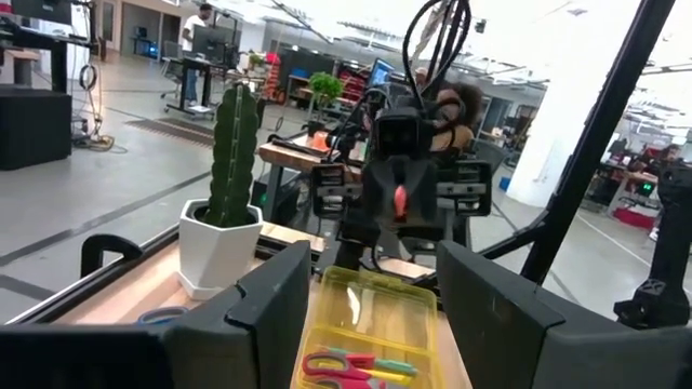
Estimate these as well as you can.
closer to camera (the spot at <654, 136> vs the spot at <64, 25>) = spot at <64, 25>
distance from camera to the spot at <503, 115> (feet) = 17.5
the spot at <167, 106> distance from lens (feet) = 18.9
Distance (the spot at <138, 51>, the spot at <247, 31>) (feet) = 6.2
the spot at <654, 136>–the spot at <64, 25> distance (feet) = 24.0
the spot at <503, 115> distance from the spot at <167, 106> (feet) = 17.7
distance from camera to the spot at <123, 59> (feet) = 18.7
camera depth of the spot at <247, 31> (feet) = 17.4
